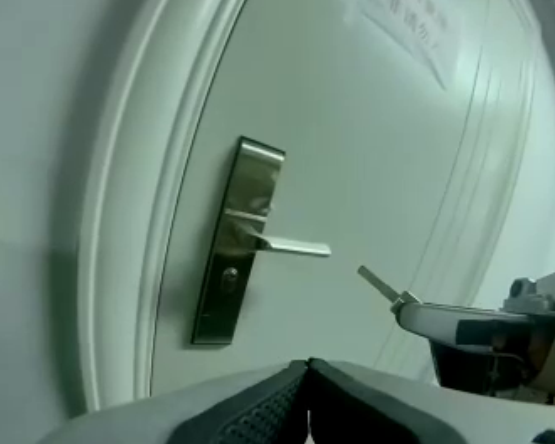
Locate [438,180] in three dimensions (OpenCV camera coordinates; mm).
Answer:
(377, -102, 533)

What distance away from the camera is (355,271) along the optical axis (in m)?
0.491

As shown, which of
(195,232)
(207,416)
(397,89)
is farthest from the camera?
(397,89)

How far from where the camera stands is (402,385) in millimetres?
70

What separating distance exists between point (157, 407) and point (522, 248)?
5.105 ft

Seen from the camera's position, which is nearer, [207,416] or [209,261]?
[207,416]

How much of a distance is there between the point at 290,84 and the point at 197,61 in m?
0.133

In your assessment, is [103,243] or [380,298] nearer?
[103,243]

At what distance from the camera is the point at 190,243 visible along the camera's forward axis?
0.352 m

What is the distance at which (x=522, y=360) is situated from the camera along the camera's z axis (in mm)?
128

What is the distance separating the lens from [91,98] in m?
0.248

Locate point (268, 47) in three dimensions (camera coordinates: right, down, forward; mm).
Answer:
(-16, -246, 323)

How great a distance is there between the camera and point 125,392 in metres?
0.342

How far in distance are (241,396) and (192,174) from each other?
0.992 feet

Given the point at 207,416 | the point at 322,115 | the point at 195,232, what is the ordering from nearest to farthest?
the point at 207,416 < the point at 195,232 < the point at 322,115

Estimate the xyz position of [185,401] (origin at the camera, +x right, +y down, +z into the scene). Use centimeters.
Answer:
(-3.0, 5.6, 6.8)

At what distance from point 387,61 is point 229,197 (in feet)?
1.233

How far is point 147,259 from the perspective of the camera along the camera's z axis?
0.327 m

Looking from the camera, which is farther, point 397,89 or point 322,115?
point 397,89

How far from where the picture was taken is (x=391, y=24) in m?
0.383

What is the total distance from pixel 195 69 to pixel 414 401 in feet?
1.206

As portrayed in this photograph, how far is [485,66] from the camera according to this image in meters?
0.518

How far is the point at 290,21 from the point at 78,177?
1.155ft
